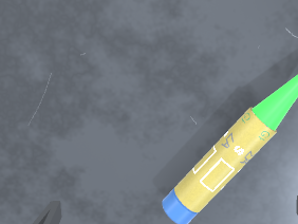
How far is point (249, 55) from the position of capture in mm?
243

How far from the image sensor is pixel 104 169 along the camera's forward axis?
26.8 centimetres

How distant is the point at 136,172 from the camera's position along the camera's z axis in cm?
26.8

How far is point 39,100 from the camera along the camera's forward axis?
25.8cm

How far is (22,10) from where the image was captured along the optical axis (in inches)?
9.54

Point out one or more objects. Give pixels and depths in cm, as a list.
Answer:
- marker (233, 151): 24.2 cm

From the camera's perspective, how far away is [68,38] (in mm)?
245
